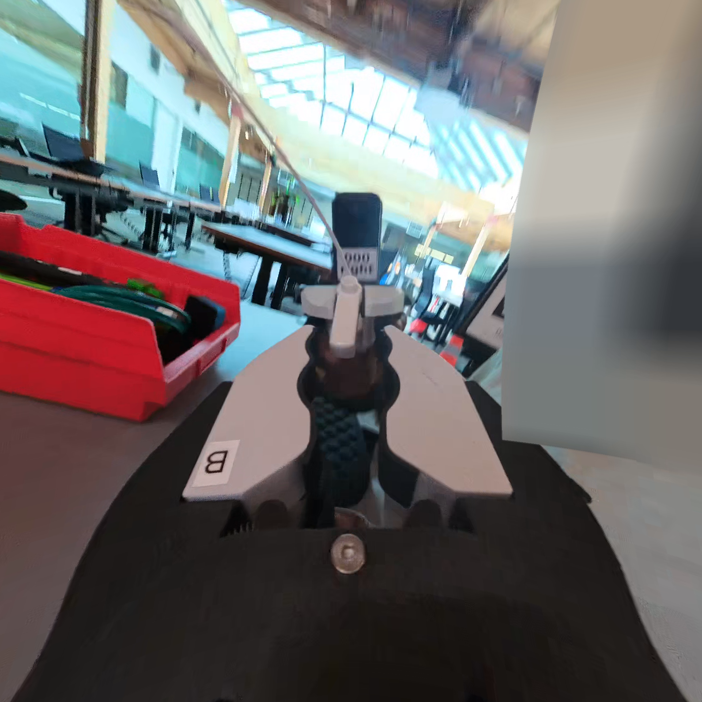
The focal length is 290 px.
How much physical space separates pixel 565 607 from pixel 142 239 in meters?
4.62

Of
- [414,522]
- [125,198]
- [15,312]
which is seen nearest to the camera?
[414,522]

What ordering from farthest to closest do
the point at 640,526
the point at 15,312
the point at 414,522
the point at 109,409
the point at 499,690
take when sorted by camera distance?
1. the point at 109,409
2. the point at 15,312
3. the point at 640,526
4. the point at 414,522
5. the point at 499,690

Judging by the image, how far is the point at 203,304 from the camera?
1.244ft

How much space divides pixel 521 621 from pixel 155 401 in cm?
28.0

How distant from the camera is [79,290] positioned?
0.28 meters

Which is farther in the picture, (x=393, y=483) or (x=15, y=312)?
(x=15, y=312)

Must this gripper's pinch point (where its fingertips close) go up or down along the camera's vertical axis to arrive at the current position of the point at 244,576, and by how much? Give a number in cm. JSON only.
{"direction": "down", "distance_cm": 4.5}

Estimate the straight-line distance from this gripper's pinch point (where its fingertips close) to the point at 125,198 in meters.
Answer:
3.54

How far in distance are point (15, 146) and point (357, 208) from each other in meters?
2.88

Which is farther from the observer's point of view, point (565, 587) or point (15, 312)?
point (15, 312)

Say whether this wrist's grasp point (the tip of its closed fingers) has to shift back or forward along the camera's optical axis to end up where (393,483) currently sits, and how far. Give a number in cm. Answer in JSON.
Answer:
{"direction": "back", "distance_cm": 7.1}

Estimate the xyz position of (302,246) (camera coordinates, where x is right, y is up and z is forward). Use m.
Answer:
(-0.422, 0.909, 2.565)

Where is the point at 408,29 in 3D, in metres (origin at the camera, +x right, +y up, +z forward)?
(0.635, 3.522, 3.230)

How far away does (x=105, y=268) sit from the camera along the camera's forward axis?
39.1 centimetres

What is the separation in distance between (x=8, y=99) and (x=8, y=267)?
5804mm

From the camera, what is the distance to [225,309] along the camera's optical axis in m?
0.39

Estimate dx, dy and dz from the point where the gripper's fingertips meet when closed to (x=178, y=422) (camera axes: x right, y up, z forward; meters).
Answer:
(-0.160, -0.077, 0.132)

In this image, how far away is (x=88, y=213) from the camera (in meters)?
2.62

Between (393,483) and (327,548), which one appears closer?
(327,548)

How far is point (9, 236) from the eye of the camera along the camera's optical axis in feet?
1.18

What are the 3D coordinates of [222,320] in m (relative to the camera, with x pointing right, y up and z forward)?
(-0.170, 0.041, 0.392)

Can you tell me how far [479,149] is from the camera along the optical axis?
16.164ft

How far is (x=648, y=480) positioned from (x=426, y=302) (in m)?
3.89

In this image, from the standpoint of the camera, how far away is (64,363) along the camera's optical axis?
23.1cm

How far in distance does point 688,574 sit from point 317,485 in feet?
0.66

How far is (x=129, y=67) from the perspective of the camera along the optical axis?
14.479 feet
